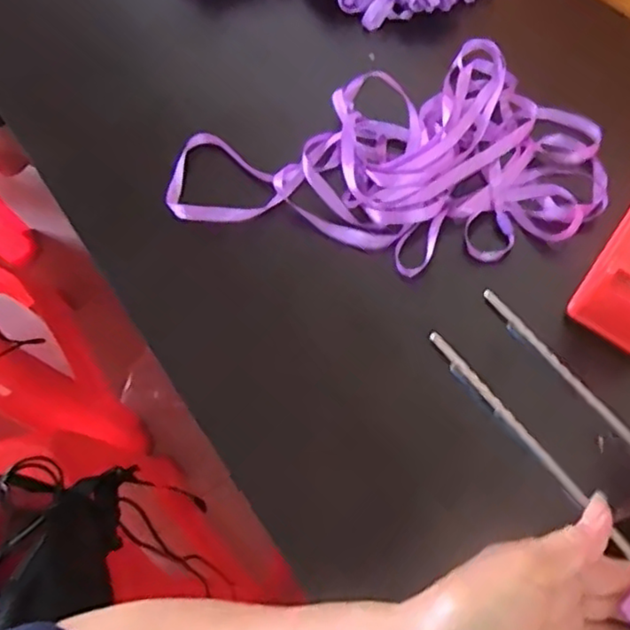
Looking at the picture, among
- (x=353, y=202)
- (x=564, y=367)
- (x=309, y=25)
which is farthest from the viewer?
(x=309, y=25)

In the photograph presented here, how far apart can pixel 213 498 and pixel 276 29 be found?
810 mm

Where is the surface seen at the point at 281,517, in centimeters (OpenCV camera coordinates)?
(-2.2, 14.2, 49.5)

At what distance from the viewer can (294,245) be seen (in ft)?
1.643

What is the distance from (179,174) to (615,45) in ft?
1.590

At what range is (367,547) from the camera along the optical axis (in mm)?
492

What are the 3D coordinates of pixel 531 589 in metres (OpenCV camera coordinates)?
(0.101, 0.125, 0.315)

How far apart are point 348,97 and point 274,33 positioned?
16.8 cm

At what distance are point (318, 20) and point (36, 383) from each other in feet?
2.388

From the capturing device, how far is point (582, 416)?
402 millimetres

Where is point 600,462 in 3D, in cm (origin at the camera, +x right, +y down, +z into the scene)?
(17.2, 8.6, 39.6)

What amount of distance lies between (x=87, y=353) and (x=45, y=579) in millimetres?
700

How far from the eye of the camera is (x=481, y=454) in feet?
1.602

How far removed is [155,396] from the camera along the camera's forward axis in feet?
3.997

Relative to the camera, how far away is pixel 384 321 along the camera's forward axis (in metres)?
0.498

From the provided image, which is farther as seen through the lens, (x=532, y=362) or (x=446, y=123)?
(x=446, y=123)

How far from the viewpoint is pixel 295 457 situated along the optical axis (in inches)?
19.72

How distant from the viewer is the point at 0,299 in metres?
1.289

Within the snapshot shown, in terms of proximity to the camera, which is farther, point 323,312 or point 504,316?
point 323,312

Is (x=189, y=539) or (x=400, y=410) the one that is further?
(x=189, y=539)

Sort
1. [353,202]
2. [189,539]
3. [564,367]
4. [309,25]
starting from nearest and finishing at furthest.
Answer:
1. [564,367]
2. [353,202]
3. [309,25]
4. [189,539]

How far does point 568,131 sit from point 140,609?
43.0 cm

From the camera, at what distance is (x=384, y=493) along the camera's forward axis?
1.630 feet
